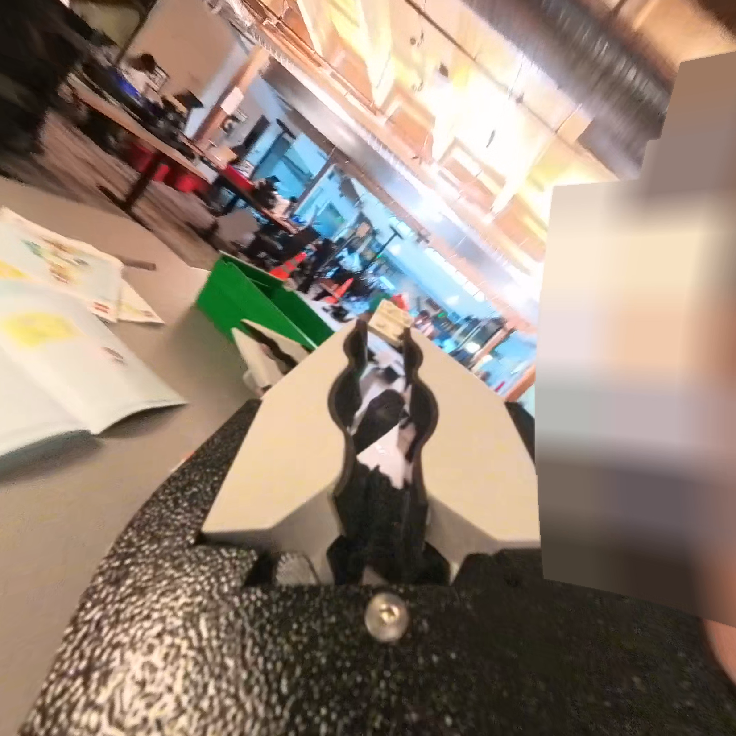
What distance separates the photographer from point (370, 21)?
13.597 feet

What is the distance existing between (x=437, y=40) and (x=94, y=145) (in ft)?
13.432

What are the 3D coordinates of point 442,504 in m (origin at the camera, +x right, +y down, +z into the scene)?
(0.015, 0.026, 0.069)

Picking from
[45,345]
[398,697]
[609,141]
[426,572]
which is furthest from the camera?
[609,141]

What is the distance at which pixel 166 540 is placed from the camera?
0.064m

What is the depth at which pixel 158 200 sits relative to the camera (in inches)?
168.98

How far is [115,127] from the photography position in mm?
4581

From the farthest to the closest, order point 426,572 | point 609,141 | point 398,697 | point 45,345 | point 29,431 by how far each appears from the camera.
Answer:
point 609,141, point 426,572, point 45,345, point 29,431, point 398,697

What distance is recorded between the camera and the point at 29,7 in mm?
1393

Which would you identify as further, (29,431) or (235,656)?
(29,431)

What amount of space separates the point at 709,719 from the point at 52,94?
250.9cm

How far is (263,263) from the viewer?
15.751ft

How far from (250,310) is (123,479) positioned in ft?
1.217

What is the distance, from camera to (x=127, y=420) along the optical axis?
33.5 centimetres

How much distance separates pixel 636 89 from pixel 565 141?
1424 mm

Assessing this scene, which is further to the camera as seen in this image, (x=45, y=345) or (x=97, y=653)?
(x=45, y=345)

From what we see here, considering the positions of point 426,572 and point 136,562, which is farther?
point 426,572

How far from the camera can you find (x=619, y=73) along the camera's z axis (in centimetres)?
186.0

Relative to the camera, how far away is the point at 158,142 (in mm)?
2721

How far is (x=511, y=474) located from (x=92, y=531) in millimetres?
279

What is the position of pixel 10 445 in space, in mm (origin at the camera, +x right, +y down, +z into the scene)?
(-219, 48, 233)

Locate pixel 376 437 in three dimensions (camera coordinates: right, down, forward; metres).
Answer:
(0.011, 0.070, 0.361)

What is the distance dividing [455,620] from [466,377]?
0.214ft
